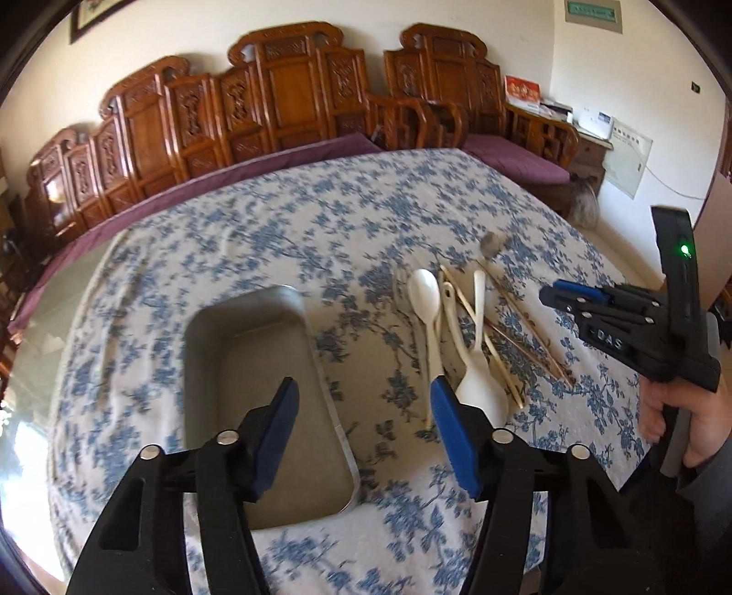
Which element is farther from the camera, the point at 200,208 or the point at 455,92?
the point at 455,92

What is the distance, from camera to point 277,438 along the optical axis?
3.40 inches

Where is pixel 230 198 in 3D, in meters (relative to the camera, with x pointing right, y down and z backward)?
(-0.295, -0.247, -0.530)

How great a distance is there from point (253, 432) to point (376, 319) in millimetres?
231

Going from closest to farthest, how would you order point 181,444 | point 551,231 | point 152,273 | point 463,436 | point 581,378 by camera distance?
point 463,436 < point 181,444 < point 581,378 < point 152,273 < point 551,231

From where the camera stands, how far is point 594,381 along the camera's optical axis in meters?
0.23

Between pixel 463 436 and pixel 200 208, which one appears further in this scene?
pixel 200 208

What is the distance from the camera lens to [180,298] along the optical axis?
33.6cm

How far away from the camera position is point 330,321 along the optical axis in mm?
302

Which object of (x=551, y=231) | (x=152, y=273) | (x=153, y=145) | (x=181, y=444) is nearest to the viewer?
(x=181, y=444)

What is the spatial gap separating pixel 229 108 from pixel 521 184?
1255mm

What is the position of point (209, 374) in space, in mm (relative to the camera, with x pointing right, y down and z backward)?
(-157, 64, -248)

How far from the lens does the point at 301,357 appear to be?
271 millimetres

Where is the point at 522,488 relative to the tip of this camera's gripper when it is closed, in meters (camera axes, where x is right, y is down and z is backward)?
(0.040, 0.010, 0.078)

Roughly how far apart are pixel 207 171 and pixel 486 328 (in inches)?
51.26

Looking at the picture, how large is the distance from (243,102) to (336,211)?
3.267ft

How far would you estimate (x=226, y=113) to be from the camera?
0.90m

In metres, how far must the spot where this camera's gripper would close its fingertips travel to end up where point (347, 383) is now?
0.13

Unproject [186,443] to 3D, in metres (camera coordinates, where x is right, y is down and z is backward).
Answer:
(-0.135, 0.100, -0.163)

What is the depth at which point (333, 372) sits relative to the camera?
26.3cm

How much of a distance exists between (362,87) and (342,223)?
106.5 centimetres

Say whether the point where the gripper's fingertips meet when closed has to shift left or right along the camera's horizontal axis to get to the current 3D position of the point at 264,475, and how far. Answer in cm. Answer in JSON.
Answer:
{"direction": "left", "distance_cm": 3.0}

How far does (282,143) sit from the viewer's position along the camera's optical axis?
106.2cm

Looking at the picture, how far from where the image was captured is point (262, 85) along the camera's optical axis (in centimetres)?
87.4

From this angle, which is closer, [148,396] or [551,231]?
[148,396]

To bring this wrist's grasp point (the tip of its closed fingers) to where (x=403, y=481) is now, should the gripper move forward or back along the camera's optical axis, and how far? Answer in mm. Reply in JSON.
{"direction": "forward", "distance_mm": 63}

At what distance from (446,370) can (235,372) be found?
0.690 feet
